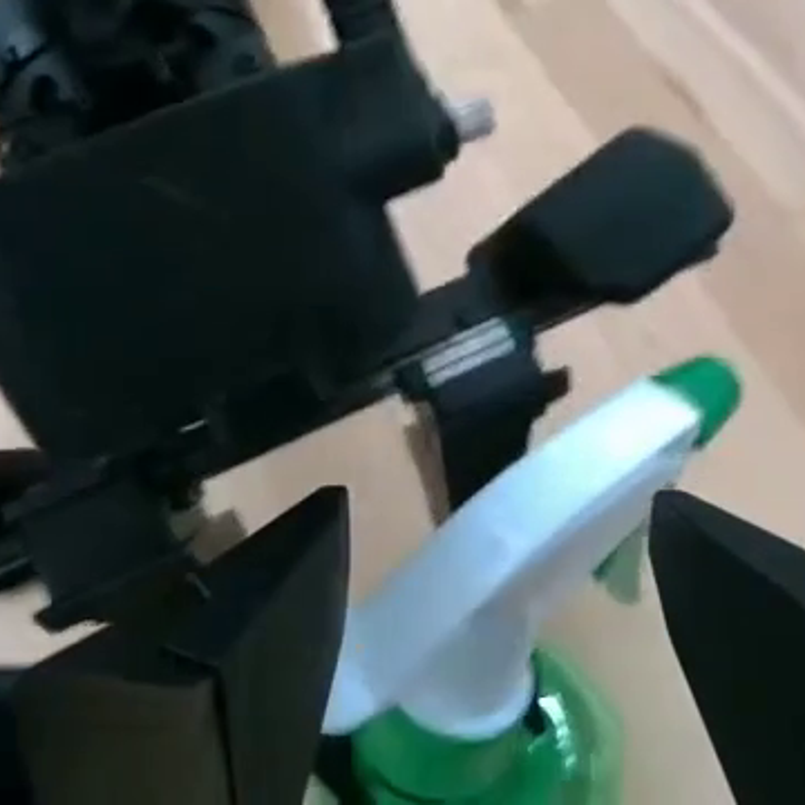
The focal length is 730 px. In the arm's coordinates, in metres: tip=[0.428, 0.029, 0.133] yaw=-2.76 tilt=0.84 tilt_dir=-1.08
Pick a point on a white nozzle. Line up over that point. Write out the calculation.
White nozzle: at (502, 560)
Going straight down, the gripper lands at: (512, 523)
Error right in the image ≈ -0.002 m
Error up in the image ≈ -0.007 m
Image right, in the arm's axes = (cos(yaw), sin(yaw)) = (cos(-2.76), sin(-2.76)) = (-0.928, -0.372)
Image up, in the arm's axes = (-sin(yaw), cos(yaw)) = (0.372, -0.928)
Move = error right × image right + error up × image up = -0.002 × (-0.928, -0.372) + (-0.007) × (0.372, -0.928) = (-0.001, 0.007) m
New position = tip + move = (0.428, 0.029) + (-0.001, 0.007) = (0.427, 0.036) m
Length of the move = √((-0.001)² + 0.007²) = 0.007 m
Lined up to begin with (within 0.02 m)? 0.007 < 0.02, so yes
